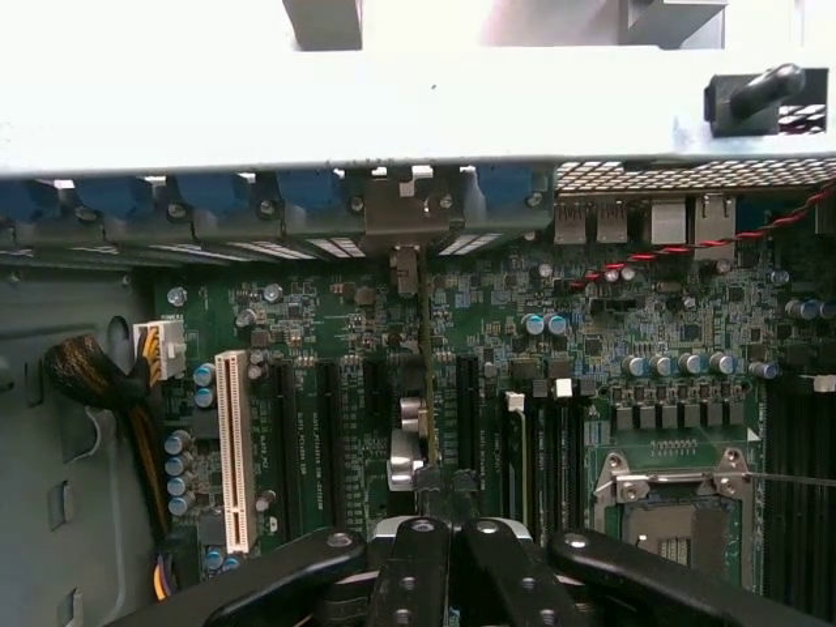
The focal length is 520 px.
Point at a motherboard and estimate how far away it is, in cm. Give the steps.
Position in the image: (576, 375)
Endpoints: (165, 383), (765, 398)
Size in pixels = sqrt((765 - 165)^2 + (398 - 383)^2) = 600 px
Physical size: about 27.2 cm
Distance = focal length * physical size / size in pixels = 520 * 27.2 / 600 = 23.6 cm
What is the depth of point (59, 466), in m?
0.169
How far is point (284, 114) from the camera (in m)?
0.074
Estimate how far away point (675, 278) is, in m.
0.230
